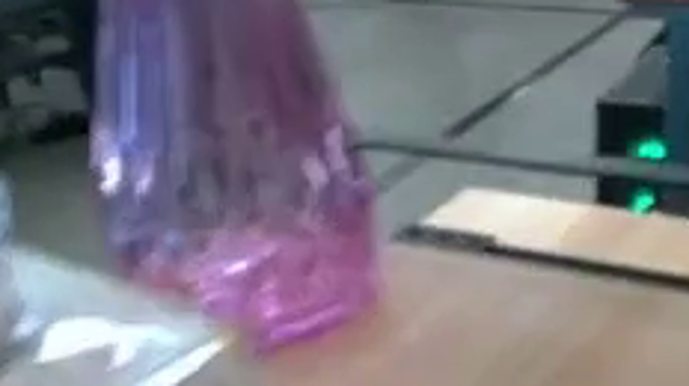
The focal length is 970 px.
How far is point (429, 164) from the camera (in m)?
3.07
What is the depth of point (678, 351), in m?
0.23
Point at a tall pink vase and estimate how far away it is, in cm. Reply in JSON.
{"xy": [230, 176], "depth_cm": 22.3}
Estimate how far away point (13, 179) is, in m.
3.10
